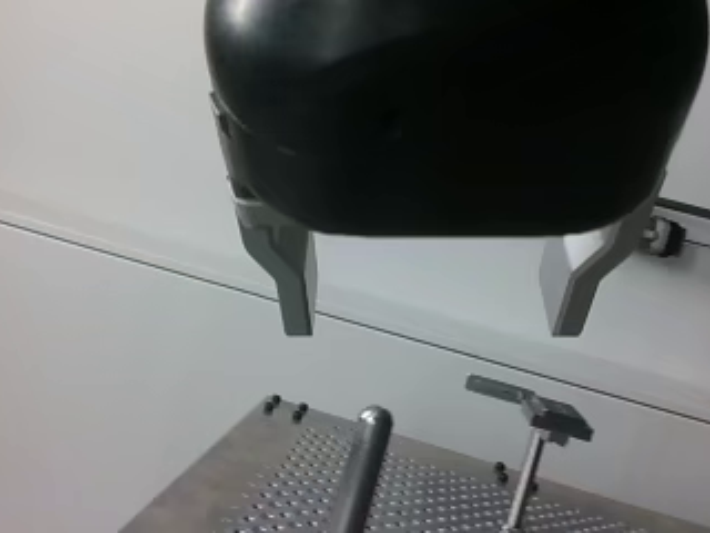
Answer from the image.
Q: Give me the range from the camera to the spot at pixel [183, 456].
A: Estimated at 123 cm.
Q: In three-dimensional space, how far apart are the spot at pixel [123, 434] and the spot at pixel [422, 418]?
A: My estimate is 55 cm.
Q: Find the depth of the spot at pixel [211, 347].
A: The spot at pixel [211, 347] sits about 120 cm away.
